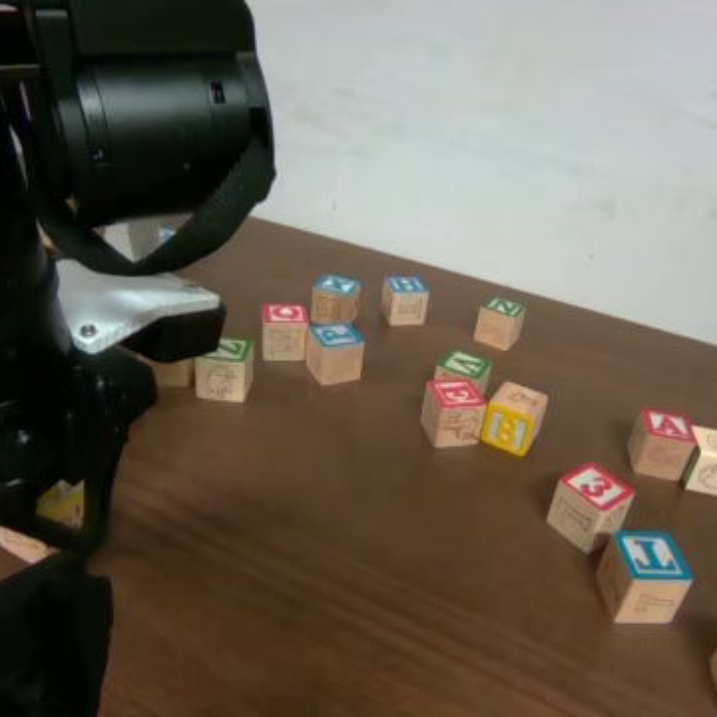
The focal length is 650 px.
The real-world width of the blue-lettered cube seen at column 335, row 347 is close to 38 millimetres.
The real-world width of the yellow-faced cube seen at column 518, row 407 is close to 33 millimetres.
